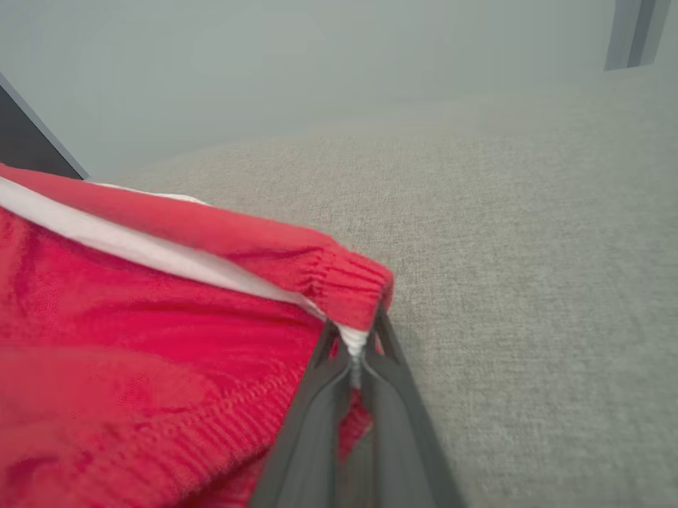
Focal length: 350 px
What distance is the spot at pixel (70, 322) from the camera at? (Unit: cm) 14.3 centimetres
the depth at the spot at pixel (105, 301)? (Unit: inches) 5.6 inches
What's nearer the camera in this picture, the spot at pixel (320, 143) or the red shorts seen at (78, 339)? the red shorts seen at (78, 339)
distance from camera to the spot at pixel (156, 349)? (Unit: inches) 5.0 inches
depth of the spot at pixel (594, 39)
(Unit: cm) 41.5 centimetres
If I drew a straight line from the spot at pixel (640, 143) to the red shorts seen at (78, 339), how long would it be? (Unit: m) 0.258 metres
